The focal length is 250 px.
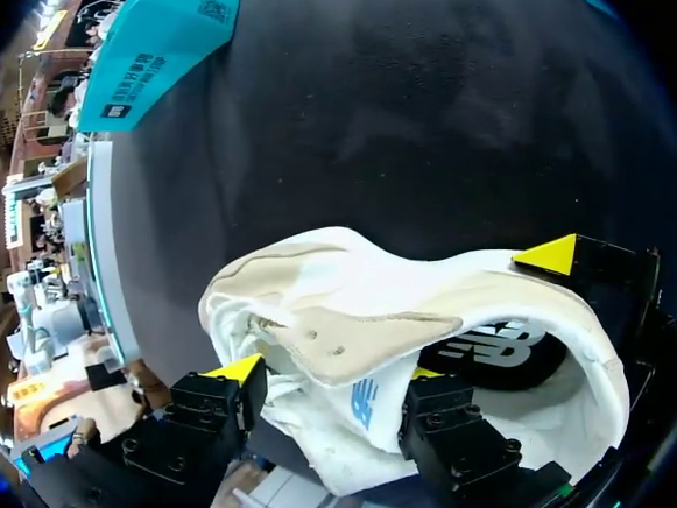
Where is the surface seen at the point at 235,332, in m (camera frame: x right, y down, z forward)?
(-0.060, 0.046, 0.131)

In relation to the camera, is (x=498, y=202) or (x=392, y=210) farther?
(x=392, y=210)

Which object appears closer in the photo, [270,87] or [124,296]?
[270,87]

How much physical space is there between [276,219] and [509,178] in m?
0.180

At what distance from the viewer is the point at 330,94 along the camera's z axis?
16.2cm

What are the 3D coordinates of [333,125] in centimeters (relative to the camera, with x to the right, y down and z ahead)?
(-0.2, -9.6, 16.6)

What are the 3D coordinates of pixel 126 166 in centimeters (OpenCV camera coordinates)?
(-46.6, -20.4, 37.0)

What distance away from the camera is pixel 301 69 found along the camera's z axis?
0.167 meters

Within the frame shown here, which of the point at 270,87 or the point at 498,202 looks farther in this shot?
the point at 270,87

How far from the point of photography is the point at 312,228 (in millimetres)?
190

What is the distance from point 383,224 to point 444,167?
0.057 m

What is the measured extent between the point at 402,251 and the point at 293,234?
89 millimetres

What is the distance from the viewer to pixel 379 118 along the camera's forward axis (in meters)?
0.151

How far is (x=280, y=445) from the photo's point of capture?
0.282 metres

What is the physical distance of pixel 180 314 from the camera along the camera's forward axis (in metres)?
0.326

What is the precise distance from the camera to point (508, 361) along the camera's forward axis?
0.105 meters

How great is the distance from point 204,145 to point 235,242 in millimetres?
125

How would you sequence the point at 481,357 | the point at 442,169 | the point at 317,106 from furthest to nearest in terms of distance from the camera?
1. the point at 317,106
2. the point at 442,169
3. the point at 481,357

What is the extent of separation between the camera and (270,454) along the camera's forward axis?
30.4 centimetres

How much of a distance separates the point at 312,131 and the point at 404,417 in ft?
0.625

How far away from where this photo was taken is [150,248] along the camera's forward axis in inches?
13.45

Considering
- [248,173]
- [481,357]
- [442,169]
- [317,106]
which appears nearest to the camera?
[481,357]

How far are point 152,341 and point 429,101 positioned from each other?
2.243 ft
